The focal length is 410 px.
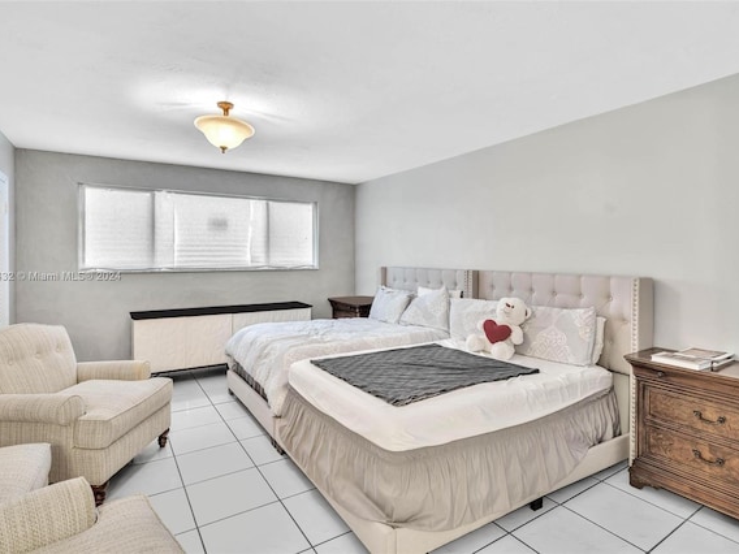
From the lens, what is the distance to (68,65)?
7.55 feet

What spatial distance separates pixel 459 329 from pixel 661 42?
93.0 inches

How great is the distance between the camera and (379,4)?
5.63 ft

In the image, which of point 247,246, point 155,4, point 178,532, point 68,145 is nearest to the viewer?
point 155,4

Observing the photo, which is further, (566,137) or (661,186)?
(566,137)

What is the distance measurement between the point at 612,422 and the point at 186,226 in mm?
4685

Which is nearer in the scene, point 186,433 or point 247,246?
point 186,433

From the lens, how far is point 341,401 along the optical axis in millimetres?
2204

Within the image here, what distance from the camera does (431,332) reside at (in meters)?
3.94

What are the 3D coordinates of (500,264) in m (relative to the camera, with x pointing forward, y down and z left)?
(3.84, -0.12, -1.22)

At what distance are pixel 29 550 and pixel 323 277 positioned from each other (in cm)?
477

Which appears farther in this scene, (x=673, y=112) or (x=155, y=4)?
(x=673, y=112)

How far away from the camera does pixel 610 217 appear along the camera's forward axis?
118 inches

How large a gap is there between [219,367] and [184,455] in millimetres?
2305

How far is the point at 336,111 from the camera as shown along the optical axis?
300 centimetres

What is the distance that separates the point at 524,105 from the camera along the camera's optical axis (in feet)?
9.39

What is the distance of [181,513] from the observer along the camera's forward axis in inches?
88.3

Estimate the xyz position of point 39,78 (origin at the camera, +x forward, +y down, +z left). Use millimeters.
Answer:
(2481, -1193, 1983)

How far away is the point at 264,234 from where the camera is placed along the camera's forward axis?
5.50 metres

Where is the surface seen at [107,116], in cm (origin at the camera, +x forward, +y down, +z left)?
(315, -123, 200)

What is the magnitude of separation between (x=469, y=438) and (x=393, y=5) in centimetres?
198

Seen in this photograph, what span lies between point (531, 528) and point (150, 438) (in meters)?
2.38

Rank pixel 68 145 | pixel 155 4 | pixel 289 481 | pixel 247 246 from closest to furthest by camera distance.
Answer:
pixel 155 4, pixel 289 481, pixel 68 145, pixel 247 246
